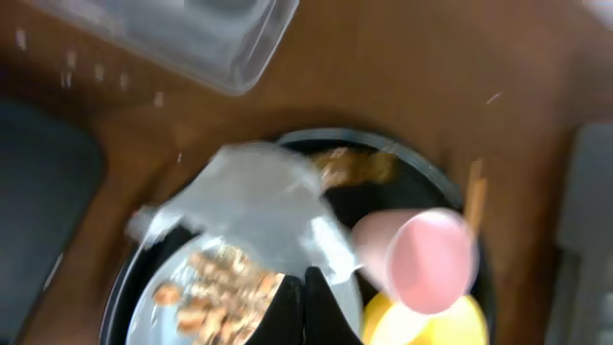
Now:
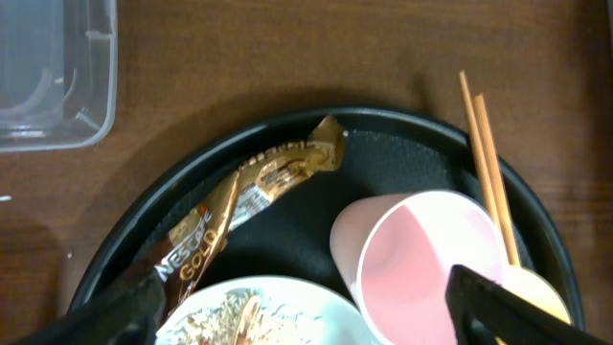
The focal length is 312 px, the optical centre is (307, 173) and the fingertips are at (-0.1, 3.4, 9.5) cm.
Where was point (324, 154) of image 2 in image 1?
[379, 170]
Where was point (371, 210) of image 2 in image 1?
[390, 220]
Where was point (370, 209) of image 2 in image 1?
[389, 219]
